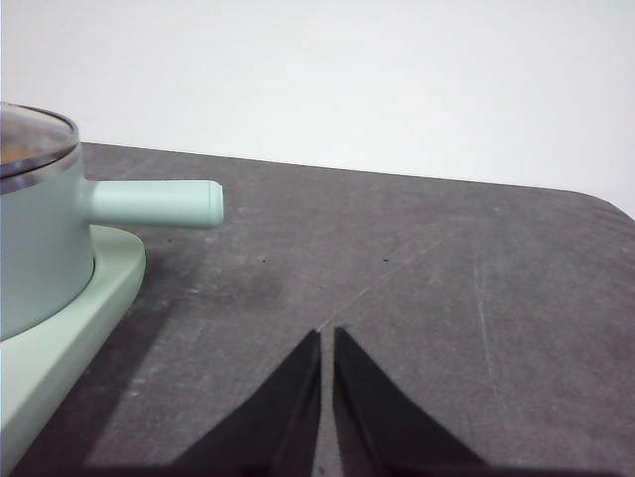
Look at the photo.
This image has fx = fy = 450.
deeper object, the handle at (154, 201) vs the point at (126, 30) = The point at (126, 30).
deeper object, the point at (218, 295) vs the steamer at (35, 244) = The point at (218, 295).
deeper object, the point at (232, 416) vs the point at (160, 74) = The point at (160, 74).
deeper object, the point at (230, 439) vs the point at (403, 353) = The point at (403, 353).
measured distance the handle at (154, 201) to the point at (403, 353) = 8.2 inches.
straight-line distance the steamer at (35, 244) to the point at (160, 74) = 20.0 inches.
